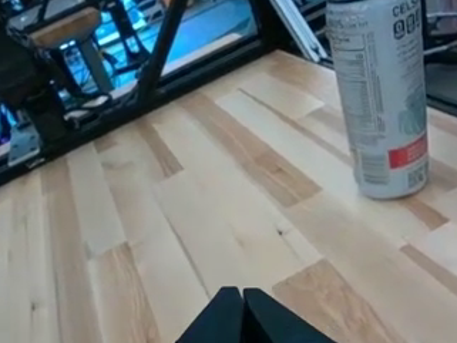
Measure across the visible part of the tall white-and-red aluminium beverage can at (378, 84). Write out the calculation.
True size ≈ 5.5 cm
Edges: (337, 87), (424, 81)
Size in pixels = √((424 − 337)² + (87 − 81)²) = 87 px
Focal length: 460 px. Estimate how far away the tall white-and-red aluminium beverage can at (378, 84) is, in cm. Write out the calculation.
Distance = focal length × true size ÷ size in pixels = 460 × 5.5 ÷ 87 = 29.1 cm
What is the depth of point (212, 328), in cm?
8.2
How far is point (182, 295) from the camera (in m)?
0.357
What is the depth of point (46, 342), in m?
0.369
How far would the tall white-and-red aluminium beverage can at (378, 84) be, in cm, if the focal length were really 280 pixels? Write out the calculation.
Distance = focal length × true size ÷ size in pixels = 280 × 5.5 ÷ 87 = 17.7 cm
